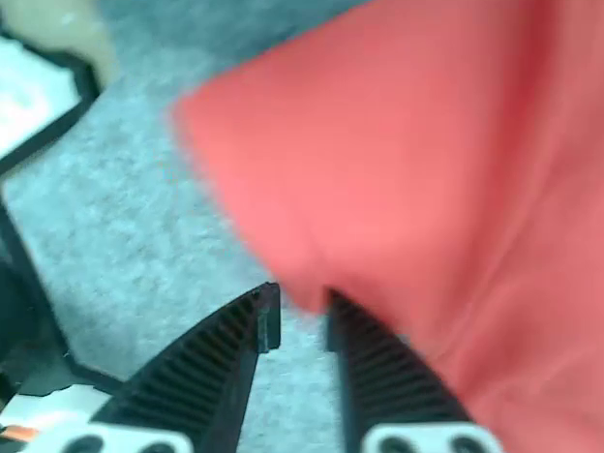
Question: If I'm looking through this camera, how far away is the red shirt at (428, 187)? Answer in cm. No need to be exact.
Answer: approx. 14 centimeters

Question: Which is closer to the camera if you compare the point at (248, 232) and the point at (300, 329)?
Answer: the point at (248, 232)

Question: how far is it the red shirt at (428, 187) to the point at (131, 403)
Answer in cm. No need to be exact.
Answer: approx. 10 centimeters

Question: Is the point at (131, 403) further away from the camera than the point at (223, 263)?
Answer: no

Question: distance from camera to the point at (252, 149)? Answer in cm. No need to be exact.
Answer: approx. 14 centimeters

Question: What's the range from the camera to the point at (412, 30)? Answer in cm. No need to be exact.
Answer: approx. 12 centimeters

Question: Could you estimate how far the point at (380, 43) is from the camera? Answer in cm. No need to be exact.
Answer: approx. 12 centimeters

